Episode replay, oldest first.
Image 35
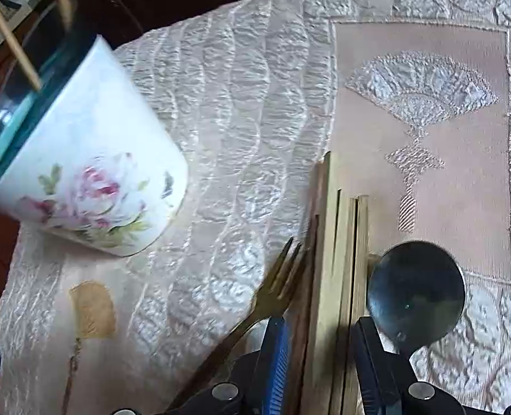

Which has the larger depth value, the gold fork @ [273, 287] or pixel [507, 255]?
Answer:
the gold fork @ [273, 287]
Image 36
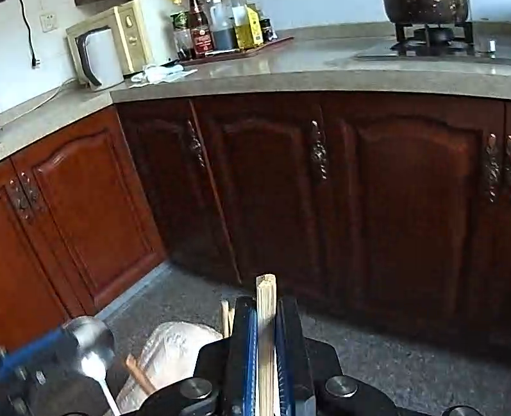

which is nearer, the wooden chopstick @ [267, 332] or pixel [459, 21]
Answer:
the wooden chopstick @ [267, 332]
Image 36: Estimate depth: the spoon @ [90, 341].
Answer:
233 millimetres
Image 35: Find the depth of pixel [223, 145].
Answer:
217 millimetres
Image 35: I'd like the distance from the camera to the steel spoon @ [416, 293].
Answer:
111 millimetres
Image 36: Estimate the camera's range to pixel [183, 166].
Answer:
1232 millimetres
